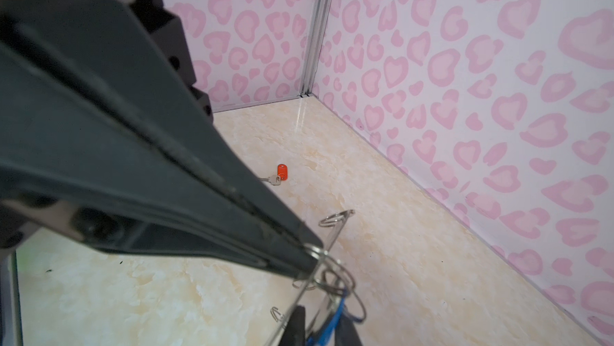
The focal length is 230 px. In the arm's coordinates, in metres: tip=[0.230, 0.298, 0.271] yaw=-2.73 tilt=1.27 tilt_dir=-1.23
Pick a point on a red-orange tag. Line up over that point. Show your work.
Red-orange tag: pixel (283, 173)
Going straight down, the gripper lands at: (316, 317)
Error right in the image ≈ -0.018 m
Error up in the image ≈ 0.351 m
Image right, in the arm's axes = (cos(yaw), sin(yaw)) = (cos(-2.73), sin(-2.73)) = (-0.916, -0.400)
Image up, in the arm's axes = (-sin(yaw), cos(yaw)) = (0.400, -0.916)
Move = error right × image right + error up × image up = -0.018 × (-0.916, -0.400) + 0.351 × (0.400, -0.916) = (0.157, -0.314) m
New position = tip + move = (0.230, 0.298) + (0.157, -0.314) = (0.387, -0.016) m
Length of the move = √(0.157² + (-0.314)²) = 0.351 m
Lined up already (within 0.02 m)? 0.351 ≥ 0.02, so no
